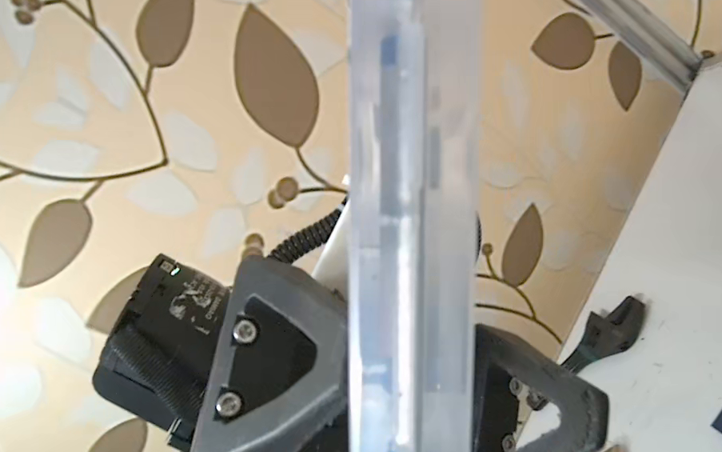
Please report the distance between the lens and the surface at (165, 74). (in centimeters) Its depth is about 66.6 cm.
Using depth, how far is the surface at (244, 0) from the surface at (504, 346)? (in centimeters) Around 61.8 cm.
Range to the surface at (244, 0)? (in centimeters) That's 68.5 cm.
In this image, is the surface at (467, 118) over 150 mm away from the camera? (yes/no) No.
